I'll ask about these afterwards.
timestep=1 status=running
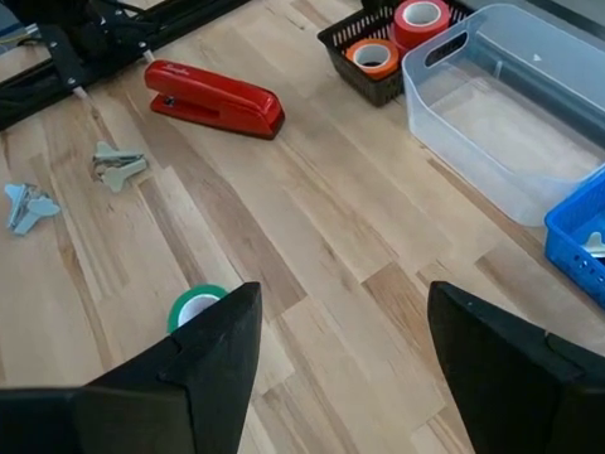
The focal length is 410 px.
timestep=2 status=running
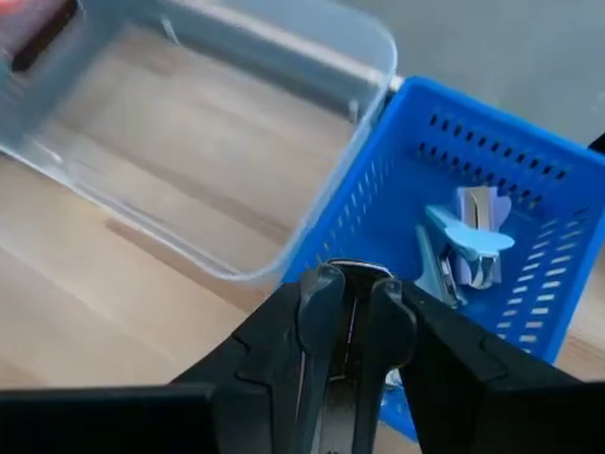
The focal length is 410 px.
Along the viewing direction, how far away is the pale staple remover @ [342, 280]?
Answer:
10 centimetres
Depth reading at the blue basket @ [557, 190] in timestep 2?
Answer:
21 centimetres
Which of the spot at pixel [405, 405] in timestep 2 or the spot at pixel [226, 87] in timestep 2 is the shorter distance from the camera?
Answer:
The spot at pixel [405, 405] in timestep 2
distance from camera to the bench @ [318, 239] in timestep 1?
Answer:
40 centimetres
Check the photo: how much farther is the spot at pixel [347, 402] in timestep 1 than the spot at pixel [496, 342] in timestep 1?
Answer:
25 centimetres
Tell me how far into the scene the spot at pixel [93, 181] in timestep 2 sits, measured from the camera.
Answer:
27 centimetres
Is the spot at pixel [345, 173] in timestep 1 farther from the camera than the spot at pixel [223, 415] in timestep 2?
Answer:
Yes
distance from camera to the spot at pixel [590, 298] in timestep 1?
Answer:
33 centimetres
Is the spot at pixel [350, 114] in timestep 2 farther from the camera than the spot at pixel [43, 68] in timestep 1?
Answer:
No
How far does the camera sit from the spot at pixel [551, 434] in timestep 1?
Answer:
6 centimetres
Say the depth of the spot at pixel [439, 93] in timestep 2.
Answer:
21 centimetres
